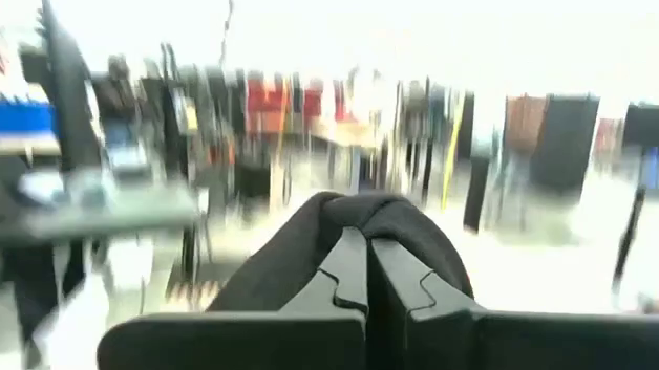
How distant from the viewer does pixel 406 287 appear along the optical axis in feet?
0.220

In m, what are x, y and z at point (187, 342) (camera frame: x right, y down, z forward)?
(-0.014, 0.016, 0.034)

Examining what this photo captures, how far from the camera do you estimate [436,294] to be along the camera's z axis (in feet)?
0.211

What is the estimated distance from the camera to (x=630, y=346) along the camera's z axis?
1.33 inches

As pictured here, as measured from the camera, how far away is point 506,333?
0.110 feet

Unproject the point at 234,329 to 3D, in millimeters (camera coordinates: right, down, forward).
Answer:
(-9, 14, 34)

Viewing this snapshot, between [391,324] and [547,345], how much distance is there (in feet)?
0.131

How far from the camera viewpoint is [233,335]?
0.110ft

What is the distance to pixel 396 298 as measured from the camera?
0.220 ft

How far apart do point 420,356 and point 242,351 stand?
0.033m

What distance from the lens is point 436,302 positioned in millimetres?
61

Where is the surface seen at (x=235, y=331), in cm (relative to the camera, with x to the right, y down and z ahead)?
(-0.9, 1.5, 3.4)

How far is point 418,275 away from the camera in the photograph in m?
0.072

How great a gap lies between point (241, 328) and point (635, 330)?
40mm

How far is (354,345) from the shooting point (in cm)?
3.4
